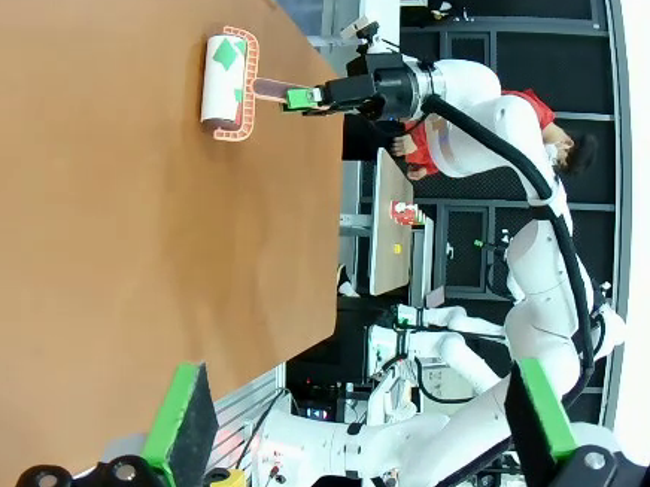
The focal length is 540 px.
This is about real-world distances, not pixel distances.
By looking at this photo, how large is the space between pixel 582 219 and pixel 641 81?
2.925 ft

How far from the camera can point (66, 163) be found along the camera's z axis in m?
0.389

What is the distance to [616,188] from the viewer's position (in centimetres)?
285.4

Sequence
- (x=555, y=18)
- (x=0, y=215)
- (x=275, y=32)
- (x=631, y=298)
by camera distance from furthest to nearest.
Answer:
(x=555, y=18)
(x=631, y=298)
(x=275, y=32)
(x=0, y=215)

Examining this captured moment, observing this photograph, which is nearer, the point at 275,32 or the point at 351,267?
the point at 275,32

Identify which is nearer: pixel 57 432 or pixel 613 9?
pixel 57 432

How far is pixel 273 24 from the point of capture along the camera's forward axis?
0.800 metres

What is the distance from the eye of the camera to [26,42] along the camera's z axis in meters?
0.330

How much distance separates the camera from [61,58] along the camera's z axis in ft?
1.215

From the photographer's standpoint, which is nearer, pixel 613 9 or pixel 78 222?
pixel 78 222

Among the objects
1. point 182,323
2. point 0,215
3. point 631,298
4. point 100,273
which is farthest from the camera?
point 631,298

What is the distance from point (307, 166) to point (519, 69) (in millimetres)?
2535

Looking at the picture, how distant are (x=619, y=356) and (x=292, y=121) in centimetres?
264.7

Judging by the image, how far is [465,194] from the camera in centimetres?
306.6

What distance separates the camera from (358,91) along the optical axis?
24.64 inches

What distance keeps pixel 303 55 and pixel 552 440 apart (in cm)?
95.3

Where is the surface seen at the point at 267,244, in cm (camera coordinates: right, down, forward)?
(-8.8, 0.3, 82.4)

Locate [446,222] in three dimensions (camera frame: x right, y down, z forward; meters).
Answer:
(0.707, -0.120, 3.096)

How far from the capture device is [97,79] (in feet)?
1.365

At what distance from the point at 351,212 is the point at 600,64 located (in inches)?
84.31

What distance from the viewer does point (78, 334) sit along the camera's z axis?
1.343 ft

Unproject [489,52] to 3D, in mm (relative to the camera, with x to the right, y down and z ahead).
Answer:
(1009, -1176, 3084)

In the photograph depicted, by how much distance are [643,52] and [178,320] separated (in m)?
3.073
